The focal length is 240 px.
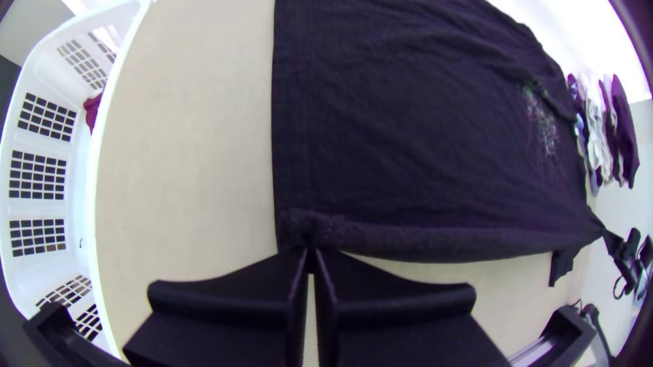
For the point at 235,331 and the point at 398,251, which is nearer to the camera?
the point at 235,331

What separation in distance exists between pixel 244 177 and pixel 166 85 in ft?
0.401

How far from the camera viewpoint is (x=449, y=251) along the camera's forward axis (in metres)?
0.200

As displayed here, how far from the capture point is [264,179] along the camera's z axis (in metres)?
0.186

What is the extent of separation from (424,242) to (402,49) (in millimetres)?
198

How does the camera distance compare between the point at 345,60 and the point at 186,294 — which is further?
the point at 345,60

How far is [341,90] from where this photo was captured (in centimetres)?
19.5

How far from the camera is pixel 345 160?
0.194 meters

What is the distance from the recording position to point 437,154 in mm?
205

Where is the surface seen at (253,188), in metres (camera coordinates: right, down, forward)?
(-0.046, 0.001, 0.185)

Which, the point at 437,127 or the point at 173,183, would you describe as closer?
the point at 173,183

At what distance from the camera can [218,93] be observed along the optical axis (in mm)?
183

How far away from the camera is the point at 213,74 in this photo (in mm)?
183

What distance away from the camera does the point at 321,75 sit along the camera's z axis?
0.194 meters

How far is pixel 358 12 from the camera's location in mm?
201

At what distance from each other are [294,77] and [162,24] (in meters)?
0.175

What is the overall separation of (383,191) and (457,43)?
22.6 cm

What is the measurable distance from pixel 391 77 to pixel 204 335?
238 millimetres

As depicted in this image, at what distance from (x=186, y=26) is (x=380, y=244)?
29.3 cm

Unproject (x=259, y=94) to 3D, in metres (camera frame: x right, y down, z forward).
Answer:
(-0.044, -0.080, 0.187)

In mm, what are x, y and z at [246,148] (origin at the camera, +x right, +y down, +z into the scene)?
(-52, -32, 185)
